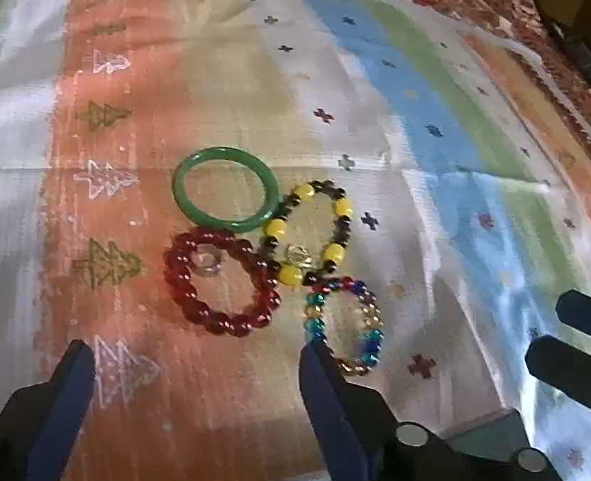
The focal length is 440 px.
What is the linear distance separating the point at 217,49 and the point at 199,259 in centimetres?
25.0

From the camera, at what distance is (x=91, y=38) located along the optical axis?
0.354 meters

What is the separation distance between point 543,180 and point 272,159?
401 millimetres

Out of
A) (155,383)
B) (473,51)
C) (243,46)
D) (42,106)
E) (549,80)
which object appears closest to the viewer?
(155,383)

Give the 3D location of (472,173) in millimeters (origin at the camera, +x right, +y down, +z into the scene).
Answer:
(193, -70, 438)

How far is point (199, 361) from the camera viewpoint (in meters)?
0.227

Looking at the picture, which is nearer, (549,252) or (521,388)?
(521,388)

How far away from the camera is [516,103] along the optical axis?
63.6cm

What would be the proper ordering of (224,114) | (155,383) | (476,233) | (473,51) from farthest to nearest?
(473,51) → (476,233) → (224,114) → (155,383)

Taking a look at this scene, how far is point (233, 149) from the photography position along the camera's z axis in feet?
1.064

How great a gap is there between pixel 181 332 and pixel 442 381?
0.176 m

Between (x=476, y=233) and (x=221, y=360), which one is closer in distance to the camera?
(x=221, y=360)

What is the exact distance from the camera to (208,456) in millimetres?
199

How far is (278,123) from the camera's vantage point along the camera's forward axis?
0.363 meters

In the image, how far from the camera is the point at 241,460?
204 millimetres

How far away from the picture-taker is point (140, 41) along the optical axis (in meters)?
0.375

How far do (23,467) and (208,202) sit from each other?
24.5 centimetres

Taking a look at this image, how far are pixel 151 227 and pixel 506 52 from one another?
0.877 meters

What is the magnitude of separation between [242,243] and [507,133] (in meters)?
0.453

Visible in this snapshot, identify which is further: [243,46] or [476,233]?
[243,46]

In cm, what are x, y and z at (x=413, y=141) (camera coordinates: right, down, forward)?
(12.1, -9.8, 42.1)

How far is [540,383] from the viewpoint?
314 mm

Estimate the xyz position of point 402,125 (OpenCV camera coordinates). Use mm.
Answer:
(114, -116, 430)
